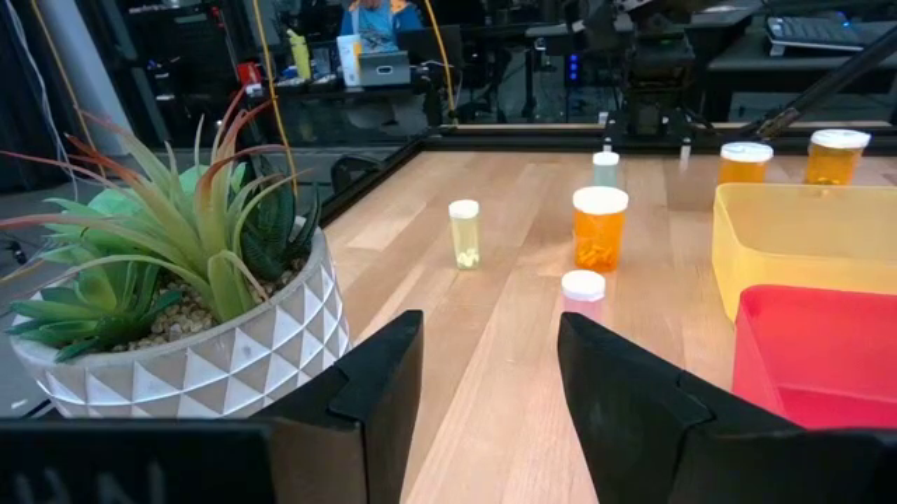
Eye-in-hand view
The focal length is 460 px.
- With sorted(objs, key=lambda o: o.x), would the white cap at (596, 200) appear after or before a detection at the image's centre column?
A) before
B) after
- B) after
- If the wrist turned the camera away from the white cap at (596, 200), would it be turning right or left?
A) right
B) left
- B) left
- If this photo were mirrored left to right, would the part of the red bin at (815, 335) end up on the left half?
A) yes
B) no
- A) yes
